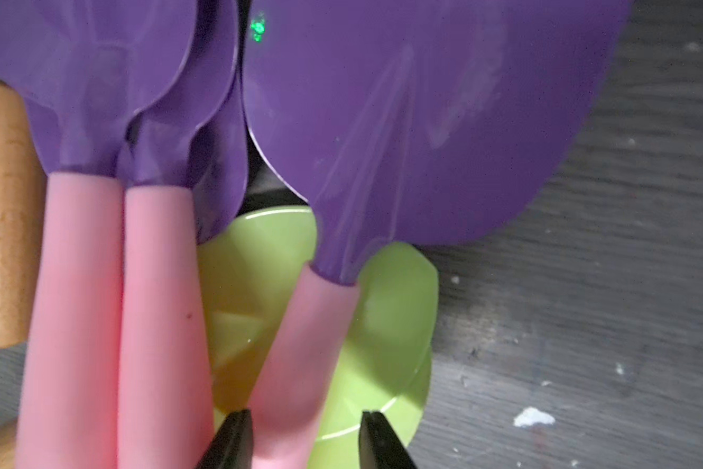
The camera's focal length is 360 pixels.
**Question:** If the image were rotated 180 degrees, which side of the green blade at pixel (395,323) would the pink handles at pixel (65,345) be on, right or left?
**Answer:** right

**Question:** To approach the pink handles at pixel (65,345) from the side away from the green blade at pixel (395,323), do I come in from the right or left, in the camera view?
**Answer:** left

